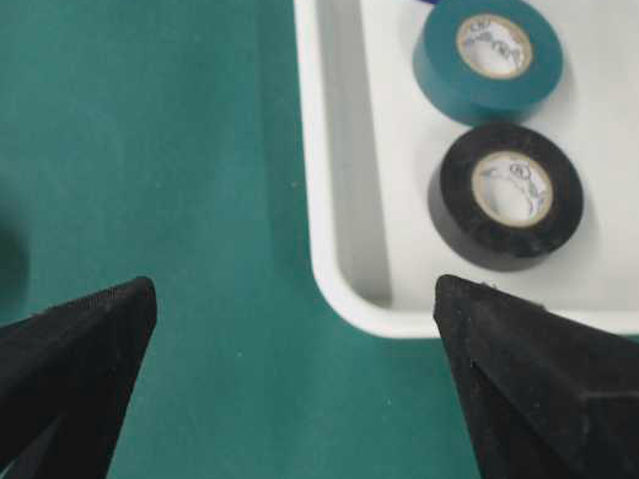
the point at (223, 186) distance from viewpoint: 0.358m.
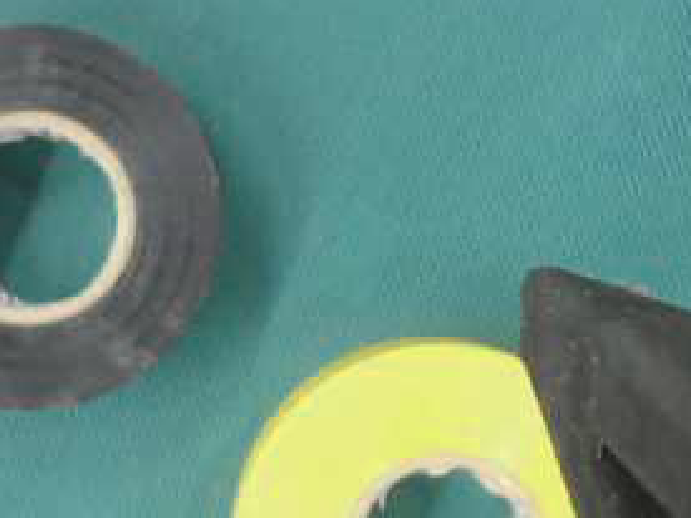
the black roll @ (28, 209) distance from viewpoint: 0.288m.
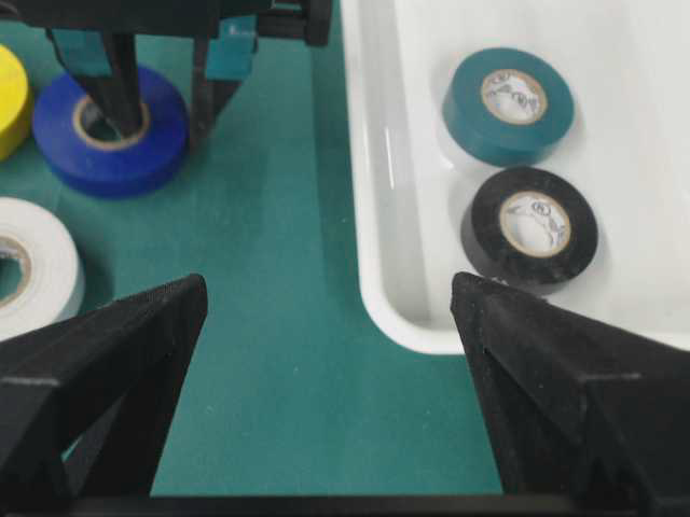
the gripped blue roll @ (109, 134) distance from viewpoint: 0.352m.
